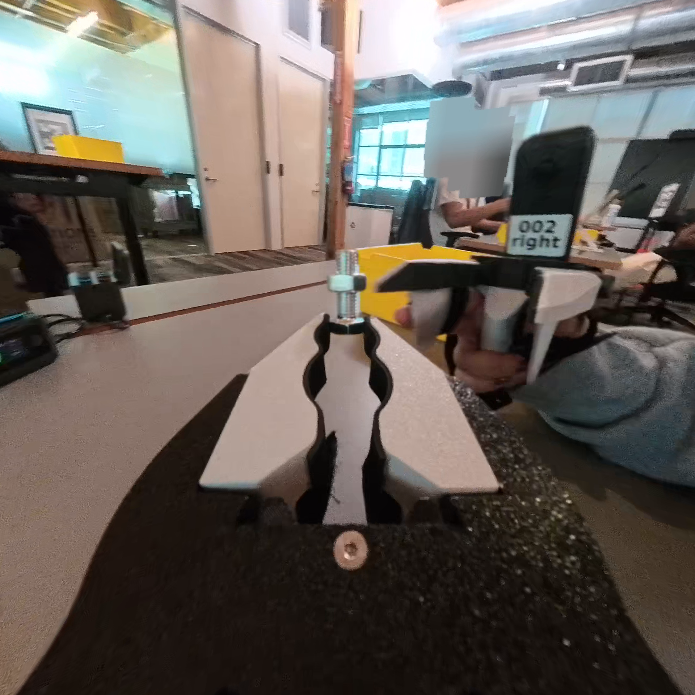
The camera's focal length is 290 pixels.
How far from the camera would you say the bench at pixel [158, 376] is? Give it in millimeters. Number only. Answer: 287
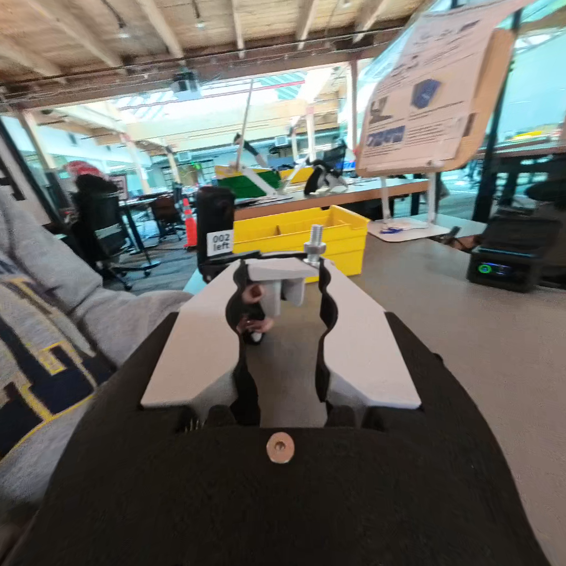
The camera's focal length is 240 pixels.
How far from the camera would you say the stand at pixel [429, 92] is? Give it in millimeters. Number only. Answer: 528
